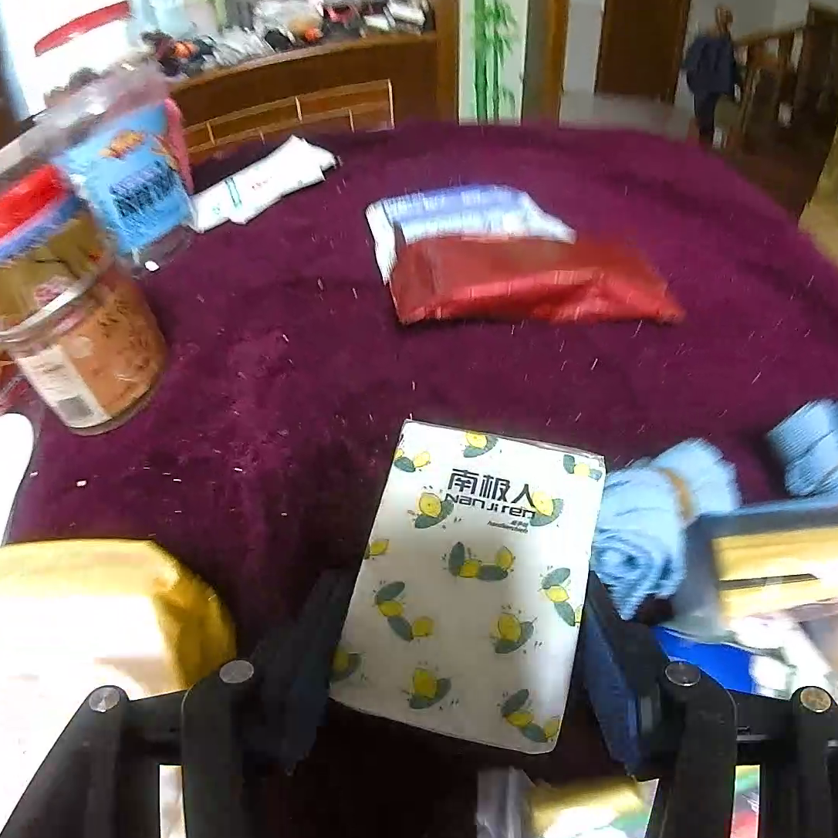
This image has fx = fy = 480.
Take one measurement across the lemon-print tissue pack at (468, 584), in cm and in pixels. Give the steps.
Actual size ≈ 5.2 cm
Endpoints: (362, 564), (581, 607)
Size in pixels = sqrt((581 - 362)^2 + (607 - 564)^2) = 223 px
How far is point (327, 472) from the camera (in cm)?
18.4
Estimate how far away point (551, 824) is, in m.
0.102
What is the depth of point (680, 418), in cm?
20.1
